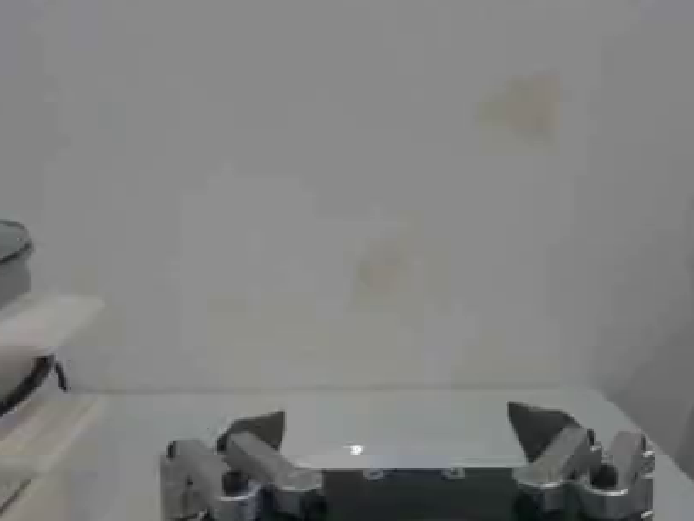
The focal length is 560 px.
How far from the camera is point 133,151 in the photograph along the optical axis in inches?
16.90

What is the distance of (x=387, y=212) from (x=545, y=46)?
0.566ft

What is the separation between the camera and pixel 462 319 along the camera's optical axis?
0.45 meters

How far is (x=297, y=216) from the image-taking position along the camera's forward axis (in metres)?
0.43

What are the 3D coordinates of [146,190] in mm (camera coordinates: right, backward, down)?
(-152, -430, -52)

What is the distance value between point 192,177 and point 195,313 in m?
0.11

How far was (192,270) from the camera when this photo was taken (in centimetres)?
44.0

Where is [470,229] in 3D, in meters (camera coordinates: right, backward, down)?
(0.100, -0.442, -0.024)

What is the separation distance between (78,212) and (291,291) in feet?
0.56

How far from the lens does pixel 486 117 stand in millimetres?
423

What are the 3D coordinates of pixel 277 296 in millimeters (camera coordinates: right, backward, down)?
(-55, -442, 29)

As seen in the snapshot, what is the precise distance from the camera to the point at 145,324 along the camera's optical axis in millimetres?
452

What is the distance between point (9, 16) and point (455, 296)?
0.39 metres

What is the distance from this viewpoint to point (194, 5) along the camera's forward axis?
0.42 metres

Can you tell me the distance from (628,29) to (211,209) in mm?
347

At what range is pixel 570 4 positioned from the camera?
0.41 m

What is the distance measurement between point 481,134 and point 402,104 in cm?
6.4

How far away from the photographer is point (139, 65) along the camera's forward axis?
0.42m
